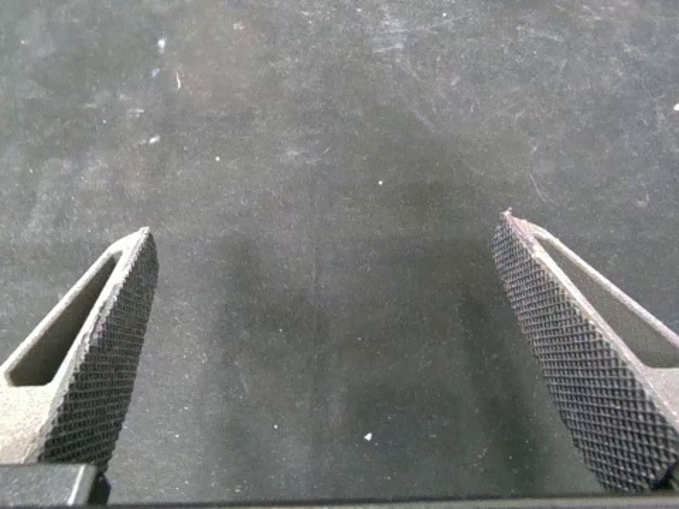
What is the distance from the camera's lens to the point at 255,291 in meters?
0.19

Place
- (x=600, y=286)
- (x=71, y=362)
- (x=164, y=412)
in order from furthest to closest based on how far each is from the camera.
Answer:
(x=164, y=412), (x=600, y=286), (x=71, y=362)

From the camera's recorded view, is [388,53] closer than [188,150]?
No

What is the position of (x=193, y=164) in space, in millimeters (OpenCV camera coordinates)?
(-67, -41, 204)

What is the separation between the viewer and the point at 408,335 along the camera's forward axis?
0.622ft

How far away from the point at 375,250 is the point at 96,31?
0.18 metres

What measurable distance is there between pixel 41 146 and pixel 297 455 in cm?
17.9

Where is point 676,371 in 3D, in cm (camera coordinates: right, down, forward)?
(5.5, 1.9, 8.1)

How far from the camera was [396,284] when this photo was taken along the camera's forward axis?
19.6cm

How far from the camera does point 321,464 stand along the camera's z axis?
169 mm

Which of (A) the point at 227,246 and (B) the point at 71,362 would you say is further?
(A) the point at 227,246

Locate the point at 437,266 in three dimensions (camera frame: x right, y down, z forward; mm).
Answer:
(41, 5, 201)

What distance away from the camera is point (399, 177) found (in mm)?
214

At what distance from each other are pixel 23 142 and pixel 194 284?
11.1 centimetres

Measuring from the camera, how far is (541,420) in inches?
7.31

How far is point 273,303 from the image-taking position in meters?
0.19

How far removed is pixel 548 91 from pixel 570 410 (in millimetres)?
191

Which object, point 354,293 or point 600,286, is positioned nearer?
point 600,286

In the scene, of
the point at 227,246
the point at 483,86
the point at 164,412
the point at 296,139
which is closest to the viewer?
the point at 164,412

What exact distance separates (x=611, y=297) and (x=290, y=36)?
201 millimetres

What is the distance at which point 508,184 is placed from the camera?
219 mm

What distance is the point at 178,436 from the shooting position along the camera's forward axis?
0.17 m

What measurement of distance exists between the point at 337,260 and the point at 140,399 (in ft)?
0.32
